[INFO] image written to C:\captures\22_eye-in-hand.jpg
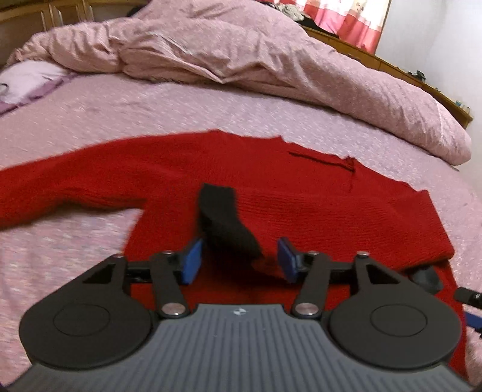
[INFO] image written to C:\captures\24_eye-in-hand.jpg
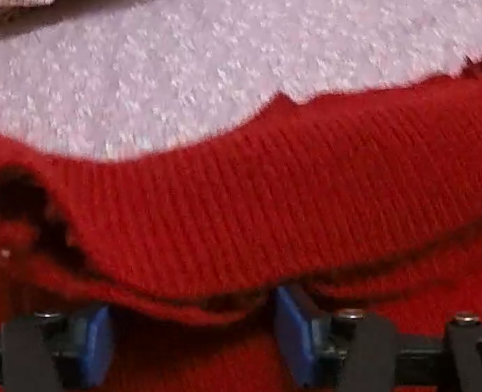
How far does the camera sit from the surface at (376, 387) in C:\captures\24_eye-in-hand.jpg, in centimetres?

7.8cm

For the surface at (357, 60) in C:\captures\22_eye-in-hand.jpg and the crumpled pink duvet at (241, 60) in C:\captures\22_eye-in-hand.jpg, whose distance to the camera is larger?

the surface at (357, 60) in C:\captures\22_eye-in-hand.jpg

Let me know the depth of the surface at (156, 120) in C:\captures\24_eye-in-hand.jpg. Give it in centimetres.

32.3cm

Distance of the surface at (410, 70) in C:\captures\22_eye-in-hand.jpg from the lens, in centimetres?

189.7cm

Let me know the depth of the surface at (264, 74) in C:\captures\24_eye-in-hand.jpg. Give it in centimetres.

35.1cm

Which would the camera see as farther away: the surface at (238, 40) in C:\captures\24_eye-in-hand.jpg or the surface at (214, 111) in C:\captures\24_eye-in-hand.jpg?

the surface at (238, 40) in C:\captures\24_eye-in-hand.jpg

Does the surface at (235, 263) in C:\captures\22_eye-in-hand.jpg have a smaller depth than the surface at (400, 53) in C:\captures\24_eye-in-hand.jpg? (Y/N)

Y

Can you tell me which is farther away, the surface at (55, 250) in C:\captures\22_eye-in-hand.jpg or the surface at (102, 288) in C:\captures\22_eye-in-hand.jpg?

the surface at (55, 250) in C:\captures\22_eye-in-hand.jpg

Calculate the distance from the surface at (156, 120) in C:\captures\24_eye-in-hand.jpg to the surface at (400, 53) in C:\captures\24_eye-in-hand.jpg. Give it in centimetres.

18.3cm

